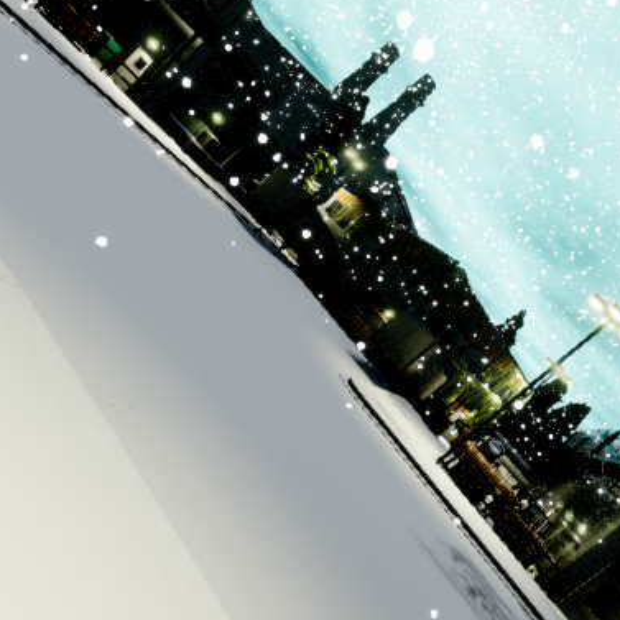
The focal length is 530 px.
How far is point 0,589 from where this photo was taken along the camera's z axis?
9.51ft

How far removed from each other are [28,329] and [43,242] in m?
3.01

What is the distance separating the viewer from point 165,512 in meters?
4.95

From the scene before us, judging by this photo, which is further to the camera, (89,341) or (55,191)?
(55,191)

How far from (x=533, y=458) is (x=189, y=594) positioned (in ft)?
235

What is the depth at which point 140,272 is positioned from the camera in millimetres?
10166

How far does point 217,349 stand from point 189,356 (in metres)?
1.53

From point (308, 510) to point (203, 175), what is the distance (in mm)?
28033

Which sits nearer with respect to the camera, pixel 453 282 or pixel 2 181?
pixel 2 181

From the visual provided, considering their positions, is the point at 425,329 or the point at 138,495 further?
the point at 425,329

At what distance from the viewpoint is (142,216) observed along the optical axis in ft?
44.7

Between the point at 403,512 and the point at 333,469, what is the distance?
10.9 ft

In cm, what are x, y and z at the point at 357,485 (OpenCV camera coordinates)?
(105, 387, 1115)

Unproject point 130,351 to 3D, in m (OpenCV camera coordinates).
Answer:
(-2.40, 0.59, 7.23)

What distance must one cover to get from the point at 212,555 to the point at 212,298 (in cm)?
859

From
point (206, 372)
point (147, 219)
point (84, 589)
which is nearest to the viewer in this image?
point (84, 589)

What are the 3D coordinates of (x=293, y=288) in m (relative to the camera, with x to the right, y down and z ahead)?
(-0.87, -1.09, 30.41)

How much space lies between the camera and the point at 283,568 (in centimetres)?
604

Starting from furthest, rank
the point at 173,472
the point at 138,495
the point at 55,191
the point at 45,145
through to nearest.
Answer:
the point at 45,145 → the point at 55,191 → the point at 173,472 → the point at 138,495

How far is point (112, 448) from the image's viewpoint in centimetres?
465

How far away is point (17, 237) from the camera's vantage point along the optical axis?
714 cm

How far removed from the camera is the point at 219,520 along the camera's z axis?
573cm

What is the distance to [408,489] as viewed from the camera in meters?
15.2
